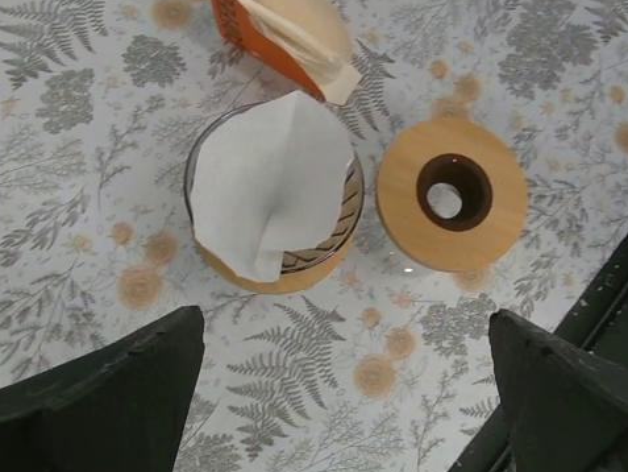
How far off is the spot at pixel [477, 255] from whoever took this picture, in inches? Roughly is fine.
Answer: About 15 in from the camera.
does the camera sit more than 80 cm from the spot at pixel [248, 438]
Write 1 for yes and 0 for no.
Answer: 0
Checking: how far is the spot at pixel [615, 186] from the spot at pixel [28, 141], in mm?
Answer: Close to 619 mm.
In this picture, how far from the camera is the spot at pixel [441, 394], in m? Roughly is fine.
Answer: The camera is 0.49 m from the spot at pixel [441, 394].
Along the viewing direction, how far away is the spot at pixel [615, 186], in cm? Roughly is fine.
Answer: Its depth is about 56 cm.
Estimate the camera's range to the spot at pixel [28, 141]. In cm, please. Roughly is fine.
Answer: Its depth is about 51 cm.
